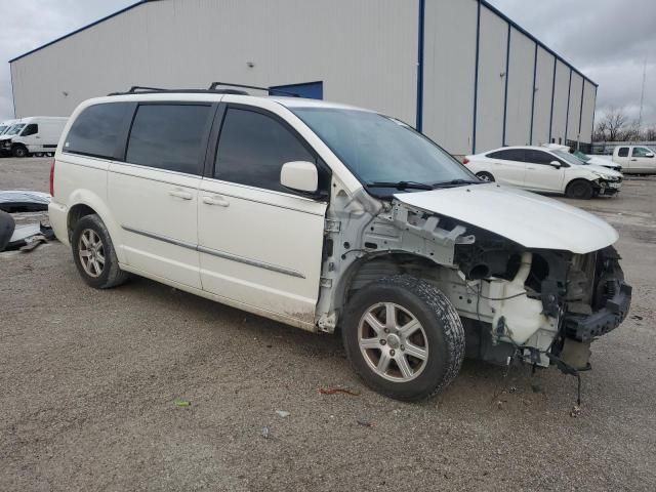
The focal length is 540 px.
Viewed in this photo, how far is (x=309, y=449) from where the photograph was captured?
9.29 ft

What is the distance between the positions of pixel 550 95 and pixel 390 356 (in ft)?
131

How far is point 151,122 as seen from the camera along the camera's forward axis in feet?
15.4

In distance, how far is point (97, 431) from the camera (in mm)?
2922

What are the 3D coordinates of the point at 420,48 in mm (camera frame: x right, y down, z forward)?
(3461, -7361, 20281)

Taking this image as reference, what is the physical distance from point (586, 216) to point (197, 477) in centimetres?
290

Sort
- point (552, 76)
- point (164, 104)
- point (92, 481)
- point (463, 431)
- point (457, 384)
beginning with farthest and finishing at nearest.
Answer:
point (552, 76) > point (164, 104) > point (457, 384) > point (463, 431) > point (92, 481)

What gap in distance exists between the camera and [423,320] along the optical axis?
10.1ft

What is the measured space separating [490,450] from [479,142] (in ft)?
84.8

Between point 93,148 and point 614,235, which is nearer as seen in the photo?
point 614,235

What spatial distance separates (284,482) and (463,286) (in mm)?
1506

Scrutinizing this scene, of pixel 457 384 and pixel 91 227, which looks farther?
pixel 91 227

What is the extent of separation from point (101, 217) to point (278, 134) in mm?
2136

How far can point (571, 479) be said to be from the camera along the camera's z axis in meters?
2.64

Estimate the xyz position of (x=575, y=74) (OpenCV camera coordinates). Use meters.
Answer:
(20.41, -14.15, 44.81)

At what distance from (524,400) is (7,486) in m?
2.87

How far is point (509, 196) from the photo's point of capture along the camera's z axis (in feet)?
12.4

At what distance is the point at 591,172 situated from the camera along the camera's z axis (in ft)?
52.0

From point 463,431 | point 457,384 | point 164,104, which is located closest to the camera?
point 463,431

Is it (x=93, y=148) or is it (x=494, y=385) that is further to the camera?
(x=93, y=148)

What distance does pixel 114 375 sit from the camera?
3.57 m

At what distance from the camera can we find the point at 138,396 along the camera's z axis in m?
3.31

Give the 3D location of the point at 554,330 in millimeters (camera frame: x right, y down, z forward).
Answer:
(1251, 468, 3010)
